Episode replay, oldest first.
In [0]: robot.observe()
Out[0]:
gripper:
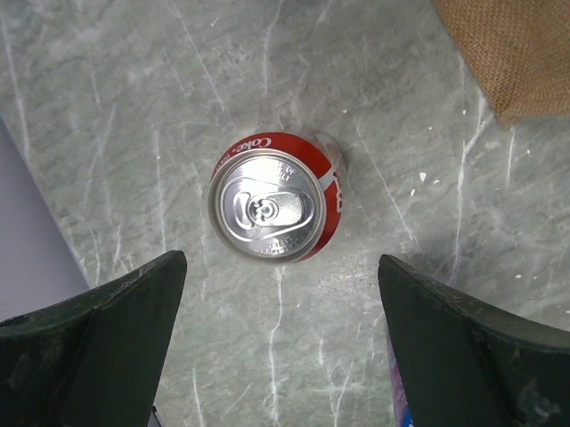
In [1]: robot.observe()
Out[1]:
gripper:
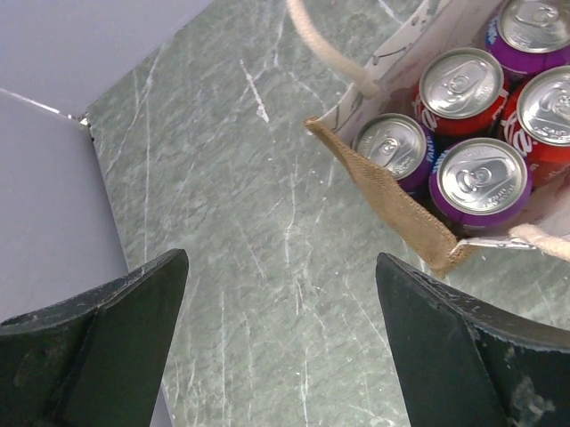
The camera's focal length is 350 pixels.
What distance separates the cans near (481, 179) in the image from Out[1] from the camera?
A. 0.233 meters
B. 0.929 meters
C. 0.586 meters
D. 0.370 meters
A
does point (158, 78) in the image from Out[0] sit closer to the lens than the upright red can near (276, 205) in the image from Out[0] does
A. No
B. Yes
A
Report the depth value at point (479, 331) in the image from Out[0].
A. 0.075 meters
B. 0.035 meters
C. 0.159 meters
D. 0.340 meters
A
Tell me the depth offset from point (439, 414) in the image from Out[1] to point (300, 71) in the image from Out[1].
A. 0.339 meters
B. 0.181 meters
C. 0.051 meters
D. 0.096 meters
A
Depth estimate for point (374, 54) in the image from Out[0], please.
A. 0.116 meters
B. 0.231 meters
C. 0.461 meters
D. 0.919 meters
B
